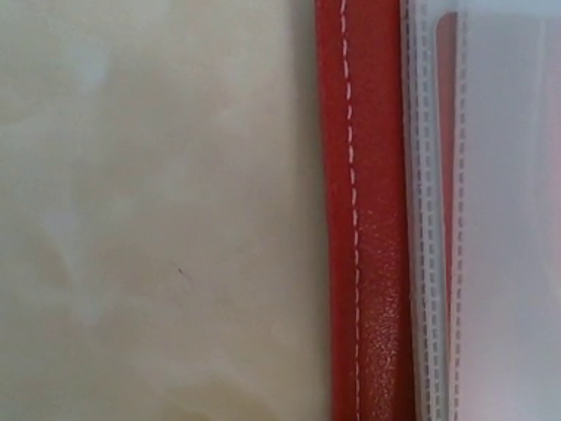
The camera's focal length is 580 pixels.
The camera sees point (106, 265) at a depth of 8 cm.
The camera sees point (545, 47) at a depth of 9 cm.
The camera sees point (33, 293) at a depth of 8 cm.
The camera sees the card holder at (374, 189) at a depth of 9 cm.
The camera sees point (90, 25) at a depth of 8 cm.
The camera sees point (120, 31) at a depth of 8 cm.
